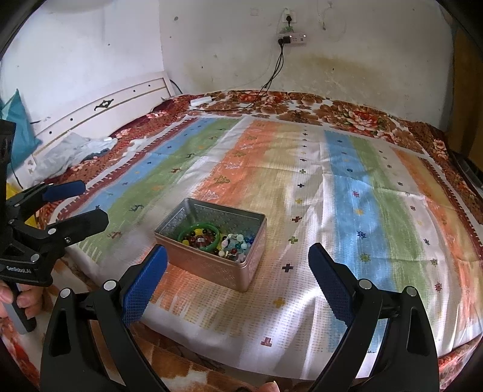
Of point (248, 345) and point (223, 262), point (248, 345) is lower.
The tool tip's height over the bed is 5.6in.
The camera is 10.0in above the bed.
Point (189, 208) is 1.6in above the bed.
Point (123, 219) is 0.0in above the bed.
